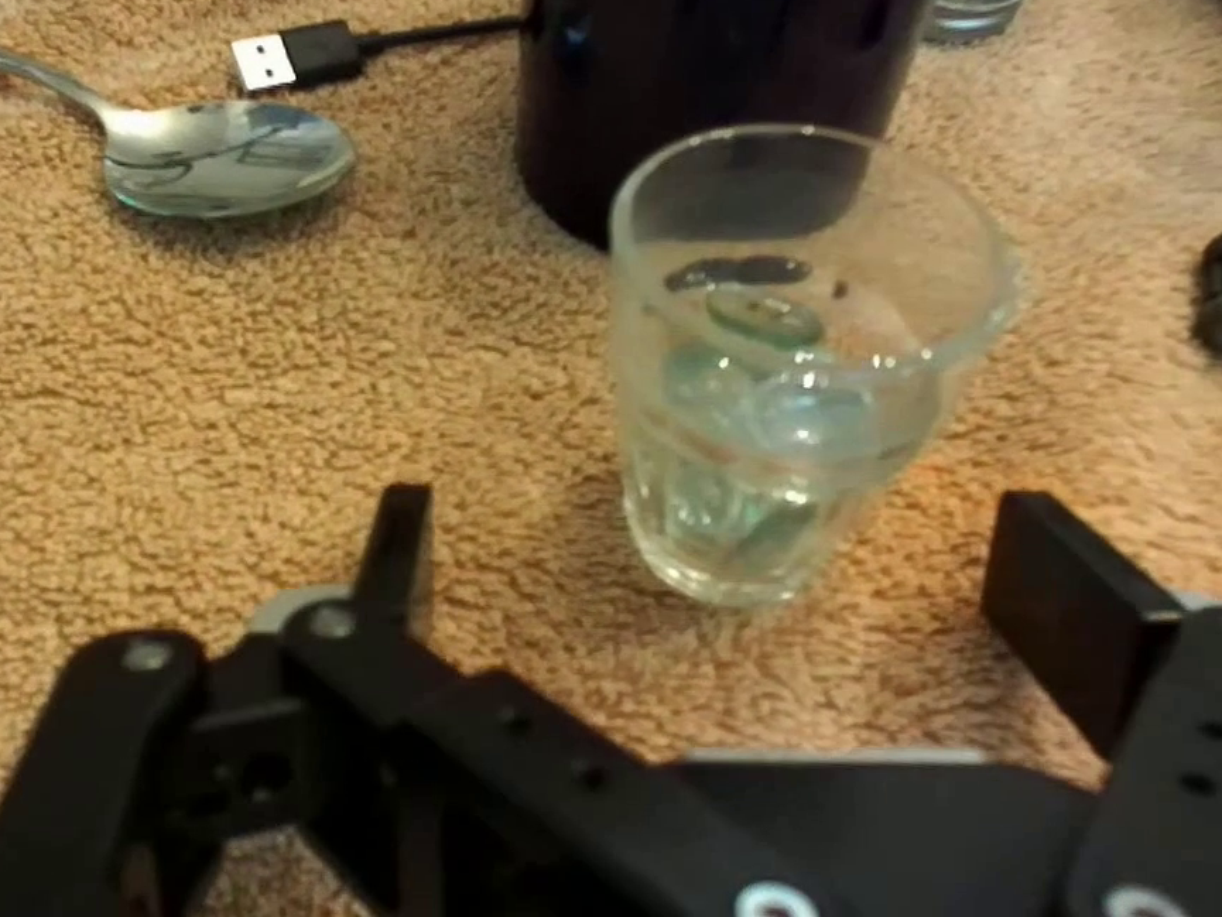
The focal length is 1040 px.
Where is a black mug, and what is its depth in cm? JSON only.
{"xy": [725, 10], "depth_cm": 17.5}
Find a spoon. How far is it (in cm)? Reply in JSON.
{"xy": [223, 158], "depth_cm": 21.0}
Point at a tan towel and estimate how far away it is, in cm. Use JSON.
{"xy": [10, 420], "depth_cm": 18.7}
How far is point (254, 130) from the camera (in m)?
0.213
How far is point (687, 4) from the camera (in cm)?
17.6
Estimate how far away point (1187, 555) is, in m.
0.176
